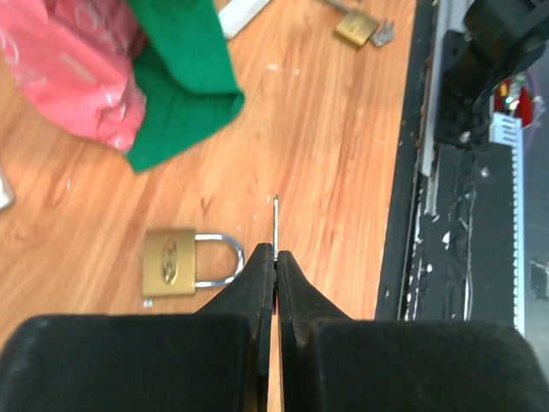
the surface at (251, 269) depth (from camera) = 118 mm
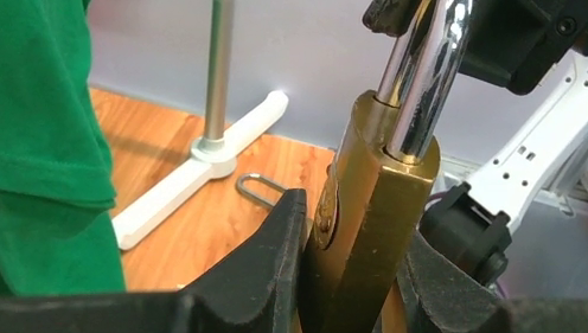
the surface at (200, 4) depth (from camera) = 722 mm
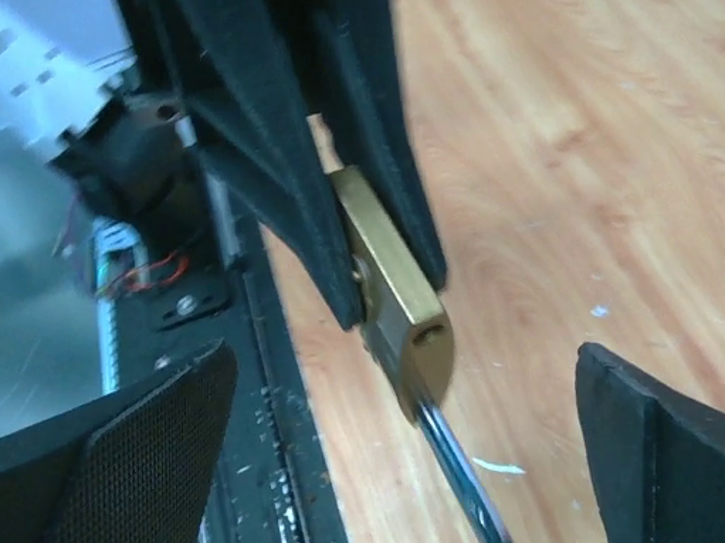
the surface at (236, 461) depth (from camera) = 452 mm
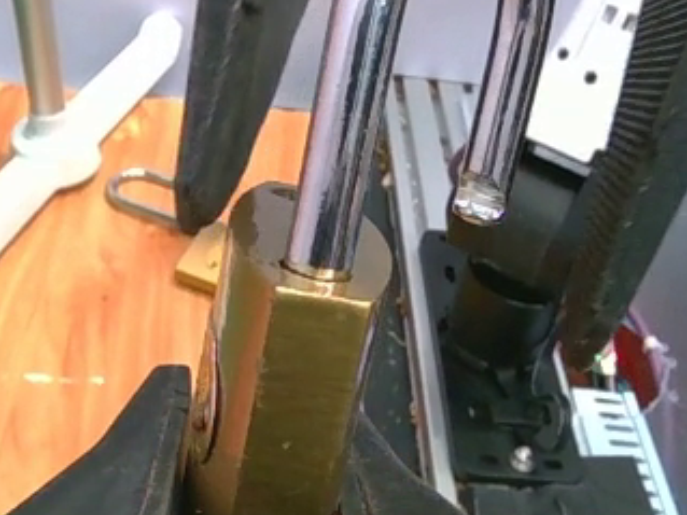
the surface at (332, 326) depth (from camera) = 83 mm
